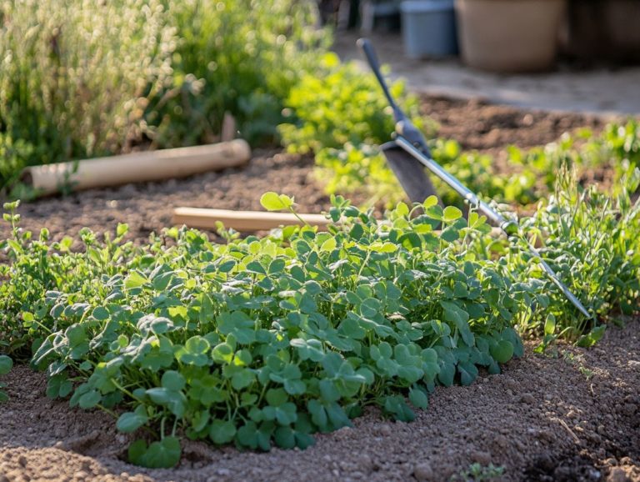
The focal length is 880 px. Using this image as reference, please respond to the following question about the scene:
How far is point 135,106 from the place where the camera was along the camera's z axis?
4.59m

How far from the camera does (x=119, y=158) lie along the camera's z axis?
14.0ft

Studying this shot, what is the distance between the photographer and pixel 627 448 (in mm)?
2232

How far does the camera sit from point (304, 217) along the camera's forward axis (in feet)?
10.8

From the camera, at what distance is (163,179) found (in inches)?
174

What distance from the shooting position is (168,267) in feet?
7.63

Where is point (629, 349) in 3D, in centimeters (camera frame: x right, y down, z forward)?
(95, 34, 270)

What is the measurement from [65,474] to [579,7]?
24.3ft

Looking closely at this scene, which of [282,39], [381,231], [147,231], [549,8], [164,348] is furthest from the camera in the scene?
[549,8]

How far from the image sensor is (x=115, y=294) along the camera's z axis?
222 cm

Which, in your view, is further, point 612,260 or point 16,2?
point 16,2

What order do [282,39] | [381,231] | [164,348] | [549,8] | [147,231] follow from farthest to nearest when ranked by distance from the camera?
[549,8] → [282,39] → [147,231] → [381,231] → [164,348]

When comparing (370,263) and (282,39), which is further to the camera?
(282,39)

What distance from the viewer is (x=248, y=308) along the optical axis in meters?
2.21

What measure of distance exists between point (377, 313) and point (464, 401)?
338 mm

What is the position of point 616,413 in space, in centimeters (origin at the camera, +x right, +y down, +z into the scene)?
(80, 46, 236)

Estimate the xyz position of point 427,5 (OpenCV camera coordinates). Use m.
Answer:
(1.07, -2.33, 8.67)

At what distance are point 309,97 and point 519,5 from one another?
3.75 m

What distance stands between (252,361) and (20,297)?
31.9 inches

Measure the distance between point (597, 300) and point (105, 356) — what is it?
153cm

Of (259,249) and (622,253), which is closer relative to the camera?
(259,249)

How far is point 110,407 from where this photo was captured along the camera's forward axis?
221 centimetres

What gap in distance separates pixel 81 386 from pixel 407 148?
6.08 feet
